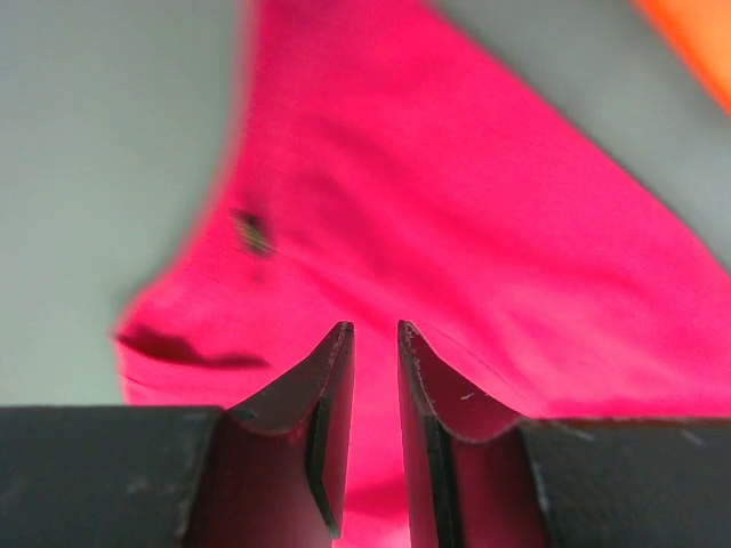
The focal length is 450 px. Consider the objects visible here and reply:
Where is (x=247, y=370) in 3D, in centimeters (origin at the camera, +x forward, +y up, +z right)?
(20.2, -4.4, -5.6)

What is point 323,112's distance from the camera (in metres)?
0.146

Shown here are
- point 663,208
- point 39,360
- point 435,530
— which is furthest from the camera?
point 39,360

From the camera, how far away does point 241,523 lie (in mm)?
40

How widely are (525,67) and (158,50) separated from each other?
4.65 inches

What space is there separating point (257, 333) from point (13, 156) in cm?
10.9

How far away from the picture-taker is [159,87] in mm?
146

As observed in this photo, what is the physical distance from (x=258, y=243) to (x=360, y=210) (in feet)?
0.139

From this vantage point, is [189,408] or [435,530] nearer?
[189,408]

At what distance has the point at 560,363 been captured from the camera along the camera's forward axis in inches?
7.87

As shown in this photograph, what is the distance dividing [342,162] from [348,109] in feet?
0.059

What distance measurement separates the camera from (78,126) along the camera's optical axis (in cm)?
15.2

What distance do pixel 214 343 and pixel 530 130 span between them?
0.503ft

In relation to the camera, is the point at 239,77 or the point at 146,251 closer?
the point at 239,77

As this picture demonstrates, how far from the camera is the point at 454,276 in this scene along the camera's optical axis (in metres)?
0.175

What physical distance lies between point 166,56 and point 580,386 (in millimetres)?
213

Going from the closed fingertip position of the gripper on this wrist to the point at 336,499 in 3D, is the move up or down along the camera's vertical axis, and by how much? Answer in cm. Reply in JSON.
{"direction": "down", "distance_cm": 2.3}

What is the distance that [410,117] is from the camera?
14.4cm

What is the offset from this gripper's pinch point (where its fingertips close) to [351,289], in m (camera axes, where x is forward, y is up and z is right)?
(0.031, 0.013, -0.009)

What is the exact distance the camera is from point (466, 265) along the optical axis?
0.173 meters

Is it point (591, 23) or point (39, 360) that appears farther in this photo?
point (39, 360)

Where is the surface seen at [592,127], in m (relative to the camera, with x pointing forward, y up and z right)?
(0.153, 0.051, 0.077)

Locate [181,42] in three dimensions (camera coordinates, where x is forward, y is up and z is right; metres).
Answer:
(0.139, 0.073, -0.060)

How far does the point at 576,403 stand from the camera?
0.211 m

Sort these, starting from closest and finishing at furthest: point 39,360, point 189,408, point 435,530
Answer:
point 189,408 → point 435,530 → point 39,360

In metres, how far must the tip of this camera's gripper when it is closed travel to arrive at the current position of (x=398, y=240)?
0.038

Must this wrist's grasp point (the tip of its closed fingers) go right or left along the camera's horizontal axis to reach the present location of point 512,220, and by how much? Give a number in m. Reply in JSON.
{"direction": "right", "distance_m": 0.051}
